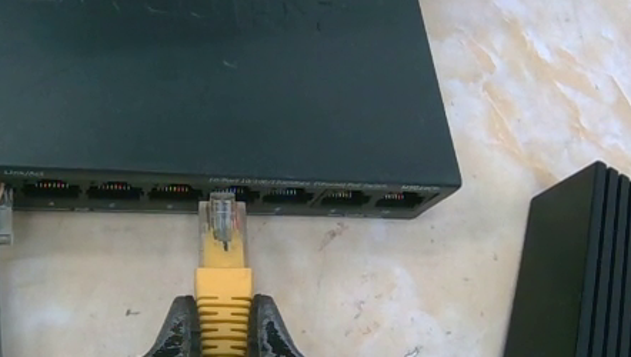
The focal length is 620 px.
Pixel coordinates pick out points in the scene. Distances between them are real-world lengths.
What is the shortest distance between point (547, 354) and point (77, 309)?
117 mm

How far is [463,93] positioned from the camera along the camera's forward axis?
0.712 ft

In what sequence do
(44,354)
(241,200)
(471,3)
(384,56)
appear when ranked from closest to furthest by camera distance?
(44,354), (241,200), (384,56), (471,3)

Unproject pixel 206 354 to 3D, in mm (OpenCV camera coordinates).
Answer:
(-19, 30, 101)

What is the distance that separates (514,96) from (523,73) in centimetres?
1.3

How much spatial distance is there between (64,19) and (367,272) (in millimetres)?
101

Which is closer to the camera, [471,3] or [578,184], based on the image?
[578,184]

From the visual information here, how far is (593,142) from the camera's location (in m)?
0.230

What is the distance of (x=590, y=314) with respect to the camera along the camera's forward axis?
0.159 metres

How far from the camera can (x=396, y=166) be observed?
16.0 centimetres

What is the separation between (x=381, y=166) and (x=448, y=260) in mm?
44

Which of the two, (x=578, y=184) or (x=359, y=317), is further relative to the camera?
(x=578, y=184)

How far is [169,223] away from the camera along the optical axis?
15.7cm

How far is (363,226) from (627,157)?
0.112 meters

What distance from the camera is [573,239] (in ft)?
0.577

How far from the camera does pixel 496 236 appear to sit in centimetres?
19.5

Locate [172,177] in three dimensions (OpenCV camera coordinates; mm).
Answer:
(-32, 0, 137)

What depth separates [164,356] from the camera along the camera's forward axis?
101mm

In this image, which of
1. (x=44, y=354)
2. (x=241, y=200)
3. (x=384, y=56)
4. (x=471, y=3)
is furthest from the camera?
(x=471, y=3)

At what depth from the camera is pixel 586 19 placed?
25.9cm

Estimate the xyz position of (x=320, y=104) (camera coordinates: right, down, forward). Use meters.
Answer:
(0.001, -0.018, 0.160)

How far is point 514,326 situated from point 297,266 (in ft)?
0.213

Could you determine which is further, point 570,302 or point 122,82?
point 570,302
